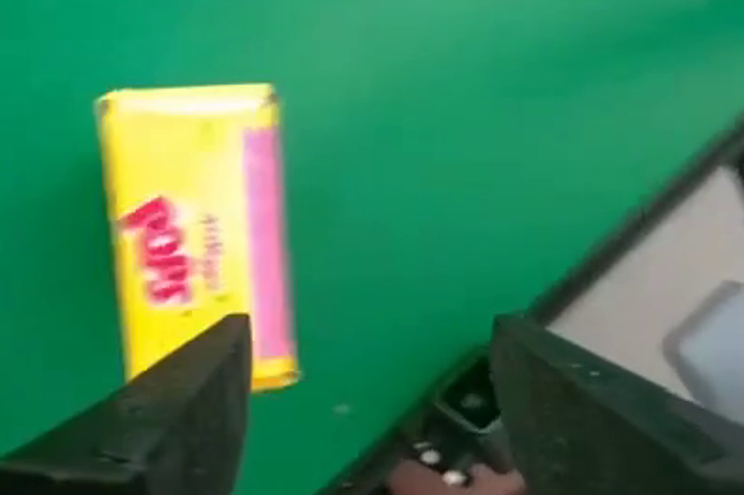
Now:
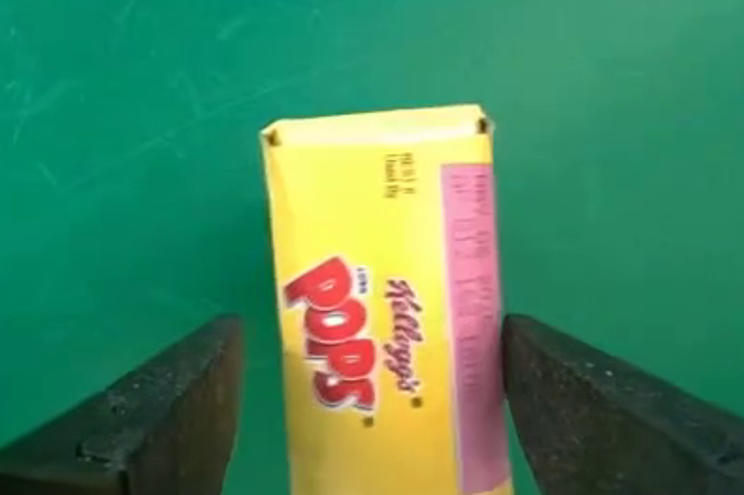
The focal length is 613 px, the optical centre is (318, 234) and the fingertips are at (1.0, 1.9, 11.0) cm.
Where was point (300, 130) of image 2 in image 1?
[130, 100]
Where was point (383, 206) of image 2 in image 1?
[196, 158]
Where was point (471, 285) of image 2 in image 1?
[263, 213]
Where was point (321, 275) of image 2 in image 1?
[149, 210]
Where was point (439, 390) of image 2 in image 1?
[240, 289]
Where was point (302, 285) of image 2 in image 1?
[133, 217]
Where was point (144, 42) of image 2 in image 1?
out of view
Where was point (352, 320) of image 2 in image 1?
[173, 242]
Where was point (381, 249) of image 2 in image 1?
[195, 189]
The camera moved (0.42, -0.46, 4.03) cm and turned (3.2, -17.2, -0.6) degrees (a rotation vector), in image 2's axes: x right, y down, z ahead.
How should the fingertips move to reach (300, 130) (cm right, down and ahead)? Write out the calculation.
Match in image 1: (130, 100)
Lens distortion: small
Corrected for the turn = (130, 100) rotated by (-3.2, 17.2, 0.6) degrees = (322, 140)
Disparity in x = 322 - 300 = 22 px
Pixels from centre = 322 - 318 = 4 px
Depth = (focal length × move right - pixels from centre × move ahead) / disparity = (613 × 0.42 - 4 × 4.03) / 22 = (257.46 - 16.12) / 22 = 241.34 / 22 = 11.0 cm
Right of the camera = (x - centre x) × depth / focal length = (300 - 318) × 11.0 / 613 = -0.3 cm
Down from the camera = (y - centre y) × depth / focal length = (130 - 234) × 11.0 / 613 = -1.9 cm
Offset = (right, down, depth) - fingertips = (-0.3, -1.9, 11.0) - (1.0, 1.9, 11.0) = (-1.3, -3.8, 0.0) cm
Between the fingers? no
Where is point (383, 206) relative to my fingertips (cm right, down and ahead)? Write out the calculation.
Match in image 1: (196, 158)
Lens distortion: small, but the point shifts too little to triangulate reliably
Estimated depth ≈ 10.0 cm
Right of the camera = (x - centre x) × depth / focal length = (383 - 318) × 10.0 / 613 = 1.1 cm
Down from the camera = (y - centre y) × depth / focal length = (206 - 234) × 10.0 / 613 = -0.5 cm
Offset = (right, down, depth) - fingertips = (1.1, -0.5, 10.0) - (1.0, 1.9, 11.0) = (0.1, -2.4, -1.0) cm
Between the fingers? no
